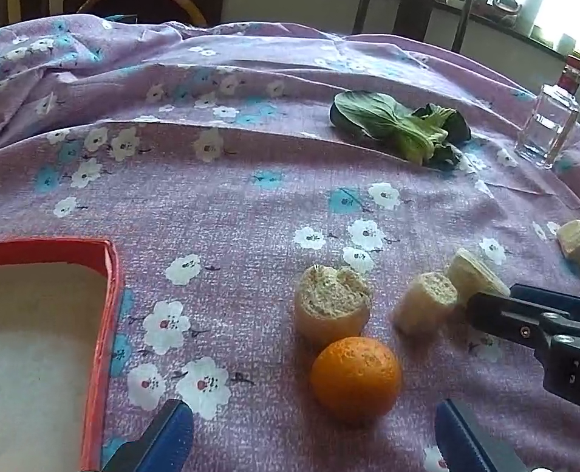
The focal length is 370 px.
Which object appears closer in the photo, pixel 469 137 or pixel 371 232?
pixel 371 232

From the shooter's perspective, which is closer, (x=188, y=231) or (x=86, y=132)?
(x=188, y=231)

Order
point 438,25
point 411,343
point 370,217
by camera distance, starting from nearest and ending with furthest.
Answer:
point 411,343 → point 370,217 → point 438,25

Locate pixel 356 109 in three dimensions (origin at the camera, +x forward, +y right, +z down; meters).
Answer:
(0.310, 0.055, -0.111)

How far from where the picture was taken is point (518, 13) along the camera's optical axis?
45.18 inches

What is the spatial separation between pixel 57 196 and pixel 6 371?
136 mm

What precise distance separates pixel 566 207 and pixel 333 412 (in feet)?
1.05

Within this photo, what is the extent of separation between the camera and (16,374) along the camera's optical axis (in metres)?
0.13

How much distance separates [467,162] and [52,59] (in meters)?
0.41

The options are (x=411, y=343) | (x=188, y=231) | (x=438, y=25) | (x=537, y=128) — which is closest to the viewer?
(x=411, y=343)

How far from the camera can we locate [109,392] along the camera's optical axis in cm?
13.5

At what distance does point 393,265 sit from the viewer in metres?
0.20

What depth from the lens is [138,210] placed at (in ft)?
0.72

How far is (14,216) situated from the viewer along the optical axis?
21.2cm

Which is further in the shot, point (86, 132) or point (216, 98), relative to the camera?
point (216, 98)

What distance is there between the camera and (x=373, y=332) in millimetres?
171

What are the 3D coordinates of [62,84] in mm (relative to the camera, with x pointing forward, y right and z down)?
(282, -211, -150)

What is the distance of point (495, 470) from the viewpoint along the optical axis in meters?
0.07

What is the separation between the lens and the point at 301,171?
0.864ft

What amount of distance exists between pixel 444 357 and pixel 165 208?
0.18 m

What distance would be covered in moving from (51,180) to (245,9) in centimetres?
140.2

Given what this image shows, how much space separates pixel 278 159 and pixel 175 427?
209 millimetres

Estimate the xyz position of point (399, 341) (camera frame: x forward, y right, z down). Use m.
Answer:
(0.168, 0.053, 0.050)
